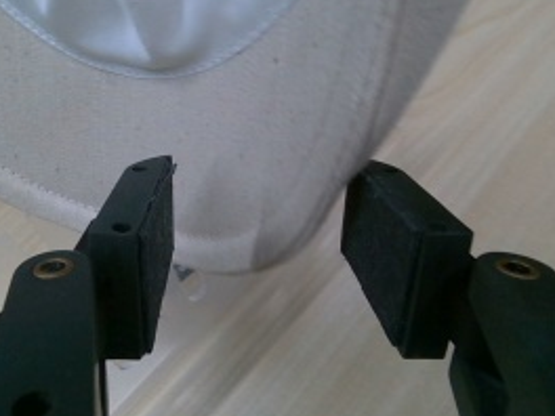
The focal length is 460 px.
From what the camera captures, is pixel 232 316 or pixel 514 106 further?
pixel 514 106

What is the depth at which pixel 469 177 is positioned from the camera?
0.24m

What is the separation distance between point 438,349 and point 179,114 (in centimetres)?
11.1

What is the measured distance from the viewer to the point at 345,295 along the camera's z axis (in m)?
0.22

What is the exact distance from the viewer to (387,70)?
94 millimetres

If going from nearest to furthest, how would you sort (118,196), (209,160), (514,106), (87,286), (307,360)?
(87,286), (118,196), (209,160), (307,360), (514,106)

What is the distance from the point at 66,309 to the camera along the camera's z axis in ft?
0.21

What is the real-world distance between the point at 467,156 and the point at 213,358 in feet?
0.55

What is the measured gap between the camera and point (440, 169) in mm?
249

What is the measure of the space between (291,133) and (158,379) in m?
0.14

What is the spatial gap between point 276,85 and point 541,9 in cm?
27.2

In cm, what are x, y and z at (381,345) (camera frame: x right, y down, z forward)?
(4.4, 5.9, 20.1)

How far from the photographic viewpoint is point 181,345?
0.21 metres

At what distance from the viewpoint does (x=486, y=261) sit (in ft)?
0.27

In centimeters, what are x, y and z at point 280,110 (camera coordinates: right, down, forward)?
(0.1, -2.7, 12.5)

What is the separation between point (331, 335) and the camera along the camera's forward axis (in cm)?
20.6

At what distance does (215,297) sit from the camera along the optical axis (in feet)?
0.73

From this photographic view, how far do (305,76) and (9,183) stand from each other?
0.446 ft

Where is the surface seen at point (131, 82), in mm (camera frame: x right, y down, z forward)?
(-54, -46, 161)

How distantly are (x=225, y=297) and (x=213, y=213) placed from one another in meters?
0.07

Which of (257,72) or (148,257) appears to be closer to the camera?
(148,257)

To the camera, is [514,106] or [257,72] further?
[514,106]

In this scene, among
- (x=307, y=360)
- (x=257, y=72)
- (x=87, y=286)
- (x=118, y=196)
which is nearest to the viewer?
(x=87, y=286)
